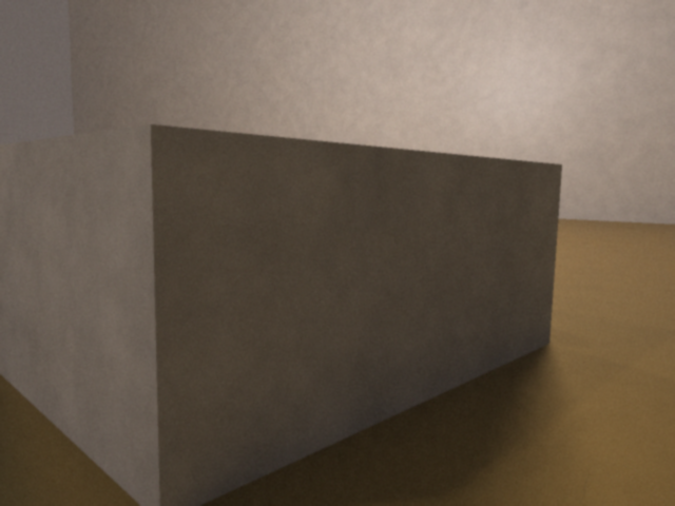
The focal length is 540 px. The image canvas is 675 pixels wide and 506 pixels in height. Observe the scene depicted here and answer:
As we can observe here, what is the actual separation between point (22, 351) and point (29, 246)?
78 mm

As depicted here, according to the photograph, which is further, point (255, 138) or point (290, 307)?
point (290, 307)

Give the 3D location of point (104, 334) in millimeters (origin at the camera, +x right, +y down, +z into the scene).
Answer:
(-113, 40, 261)

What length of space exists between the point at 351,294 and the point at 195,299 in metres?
0.101

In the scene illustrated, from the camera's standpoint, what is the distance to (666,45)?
236.1 centimetres

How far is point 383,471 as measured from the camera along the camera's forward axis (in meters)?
0.280

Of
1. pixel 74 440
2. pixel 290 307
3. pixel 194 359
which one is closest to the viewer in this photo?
pixel 194 359

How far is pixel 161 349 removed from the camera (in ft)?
0.741

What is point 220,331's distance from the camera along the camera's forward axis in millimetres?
246

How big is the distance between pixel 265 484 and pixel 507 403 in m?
0.187

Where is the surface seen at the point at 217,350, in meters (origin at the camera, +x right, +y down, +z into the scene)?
(-0.055, 0.045, 0.246)

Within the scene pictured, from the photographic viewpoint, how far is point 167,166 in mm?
219

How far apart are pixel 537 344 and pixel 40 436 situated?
1.320 ft

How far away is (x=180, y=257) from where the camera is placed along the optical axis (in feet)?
0.747

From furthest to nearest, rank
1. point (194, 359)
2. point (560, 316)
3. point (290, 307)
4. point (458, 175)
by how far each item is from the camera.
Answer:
point (560, 316), point (458, 175), point (290, 307), point (194, 359)

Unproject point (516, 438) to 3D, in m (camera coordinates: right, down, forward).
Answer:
(0.106, 0.110, 0.320)

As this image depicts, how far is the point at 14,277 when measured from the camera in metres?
0.363

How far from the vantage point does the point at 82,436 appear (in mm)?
293

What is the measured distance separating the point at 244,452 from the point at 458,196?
0.220m

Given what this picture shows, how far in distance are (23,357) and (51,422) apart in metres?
0.058

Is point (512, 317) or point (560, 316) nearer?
point (512, 317)

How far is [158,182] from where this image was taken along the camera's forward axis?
0.217 meters

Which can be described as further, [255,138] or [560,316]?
[560,316]
